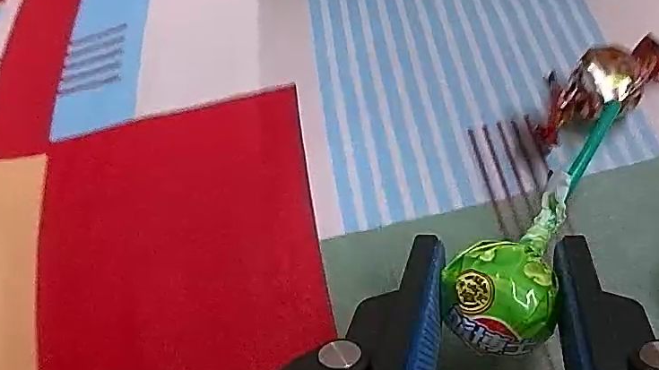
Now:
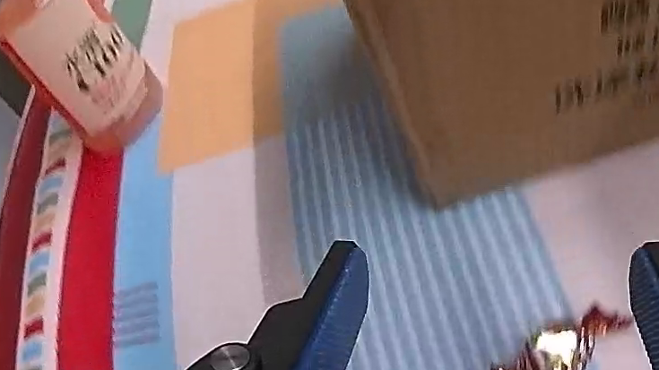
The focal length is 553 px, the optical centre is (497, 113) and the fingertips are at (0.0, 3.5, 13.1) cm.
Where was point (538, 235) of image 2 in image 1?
out of view
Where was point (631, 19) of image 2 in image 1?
out of view
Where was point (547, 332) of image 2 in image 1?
[599, 57]
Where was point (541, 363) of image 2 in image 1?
[592, 87]
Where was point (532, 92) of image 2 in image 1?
out of view
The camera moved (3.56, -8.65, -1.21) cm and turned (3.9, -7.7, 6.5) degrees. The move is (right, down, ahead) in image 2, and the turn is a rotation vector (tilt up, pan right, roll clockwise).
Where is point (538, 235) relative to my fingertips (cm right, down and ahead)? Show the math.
Match in image 1: out of view, so can't triangulate
Estimated depth: about 21.5 cm
Right of the camera = (x - centre x) * depth / focal length = (538 - 497) * 21.5 / 553 = 1.6 cm
Down from the camera = (y - centre y) * depth / focal length = (235 - 113) * 21.5 / 553 = 4.7 cm
Offset = (right, down, depth) - fingertips = (1.6, 4.7, 21.5) - (0.0, 3.5, 13.1) = (1.6, 1.2, 8.4) cm
If I closed now, would that point be between the fingertips? no
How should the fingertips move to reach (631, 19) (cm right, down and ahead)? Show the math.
Match in image 1: out of view, so can't triangulate
Estimated depth: about 16.3 cm
Right of the camera: about 4.1 cm
Down from the camera: about -2.9 cm
Offset = (right, down, depth) - fingertips = (4.1, -2.9, 16.3) - (0.0, 3.5, 13.1) = (4.1, -6.4, 3.2) cm
If I closed now, would that point be between the fingertips? no
